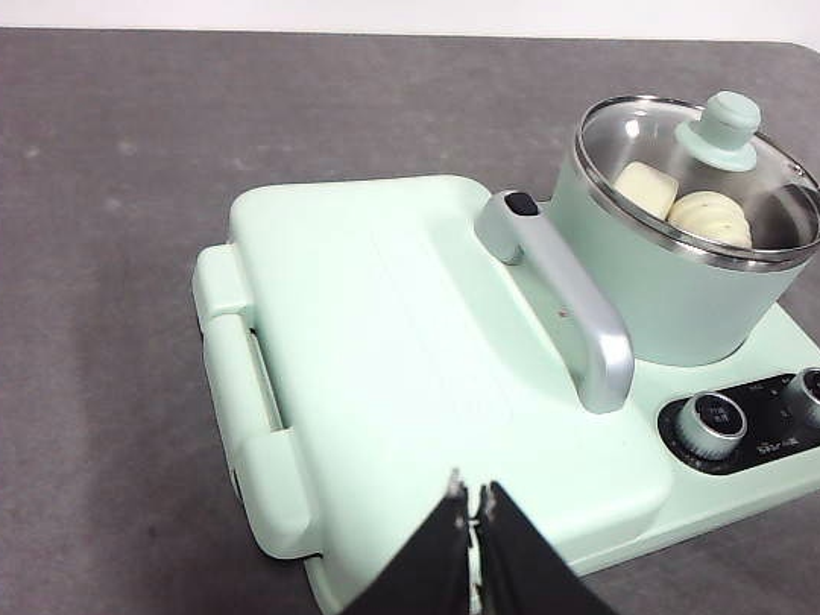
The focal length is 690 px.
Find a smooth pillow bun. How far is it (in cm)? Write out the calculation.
Position in the image: (643, 186)
Edges: (621, 174), (673, 202)
Apparent size = sqrt((673 - 621)^2 + (202 - 174)^2) = 59 px
Real size ≈ 3.7 cm
Distance = focal length * real size / apparent size = 690 * 3.7 / 59 = 43.3 cm
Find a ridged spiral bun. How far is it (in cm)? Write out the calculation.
Position in the image: (711, 220)
Edges: (673, 205), (749, 227)
Apparent size = sqrt((749 - 673)^2 + (227 - 205)^2) = 79 px
Real size ≈ 4.6 cm
Distance = focal length * real size / apparent size = 690 * 4.6 / 79 = 40.2 cm
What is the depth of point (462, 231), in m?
0.41
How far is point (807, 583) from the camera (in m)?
0.41
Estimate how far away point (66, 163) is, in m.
0.51
